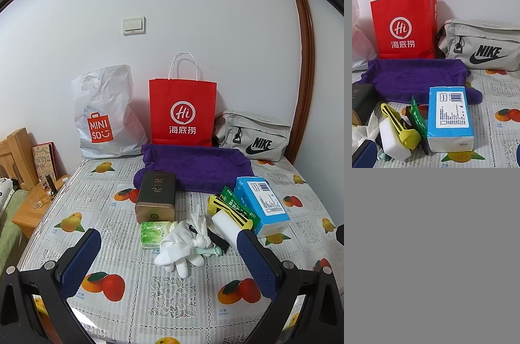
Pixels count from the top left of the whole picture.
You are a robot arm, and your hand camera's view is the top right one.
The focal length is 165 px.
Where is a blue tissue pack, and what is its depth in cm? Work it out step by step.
Pixel: (450, 115)
Endpoints: (428, 119), (470, 119)
Apparent span = 470 - 428 = 42 px
True span ~ 8.6 cm
Distance from the camera = focal length * true span / apparent span = 165 * 8.6 / 42 = 33.8 cm
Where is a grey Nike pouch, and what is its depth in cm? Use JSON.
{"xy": [486, 46], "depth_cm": 56.0}
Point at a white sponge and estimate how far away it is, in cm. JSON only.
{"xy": [393, 139], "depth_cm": 27.8}
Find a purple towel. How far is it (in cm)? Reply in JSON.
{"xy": [414, 78], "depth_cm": 55.7}
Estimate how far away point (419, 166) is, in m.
0.299
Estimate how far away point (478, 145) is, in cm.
34.3
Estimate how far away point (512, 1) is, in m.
0.584
